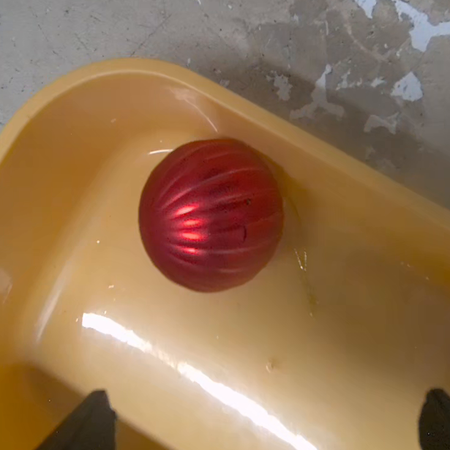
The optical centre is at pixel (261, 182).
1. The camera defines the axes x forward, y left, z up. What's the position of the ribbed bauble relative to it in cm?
(14.6, 1.9, -1.1)
